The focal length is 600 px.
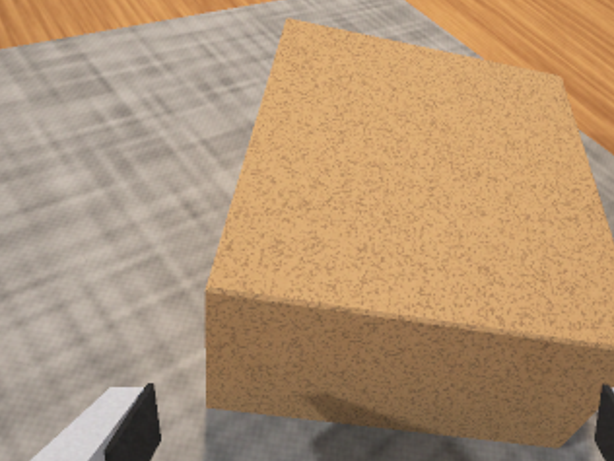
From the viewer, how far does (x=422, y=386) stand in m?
0.139

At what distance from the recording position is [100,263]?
0.185m

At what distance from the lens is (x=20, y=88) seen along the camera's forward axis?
0.769 feet

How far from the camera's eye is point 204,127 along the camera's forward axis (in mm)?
232

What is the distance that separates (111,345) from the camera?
16.7 centimetres

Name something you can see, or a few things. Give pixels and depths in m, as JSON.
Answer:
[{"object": "box", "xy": [416, 249], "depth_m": 0.133}]
